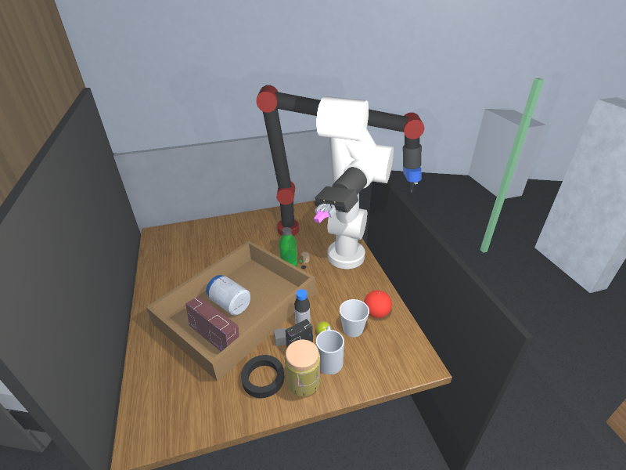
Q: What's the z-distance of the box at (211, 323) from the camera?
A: Approx. 1021 millimeters
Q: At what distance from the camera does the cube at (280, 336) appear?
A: Approx. 1059 millimeters
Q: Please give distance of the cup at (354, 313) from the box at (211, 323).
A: Approx. 404 millimeters
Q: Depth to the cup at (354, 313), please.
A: Approx. 1122 millimeters
